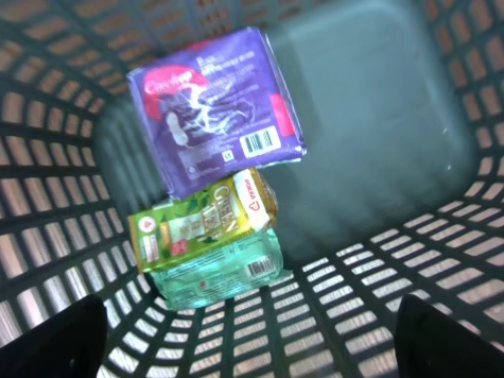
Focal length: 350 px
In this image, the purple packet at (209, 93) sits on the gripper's left.
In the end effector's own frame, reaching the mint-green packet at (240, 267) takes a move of 0.005m left, 0.136m down and 0.193m forward.
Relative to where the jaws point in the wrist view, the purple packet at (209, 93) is 0.017m up.
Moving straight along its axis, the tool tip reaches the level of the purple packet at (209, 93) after 0.236m.
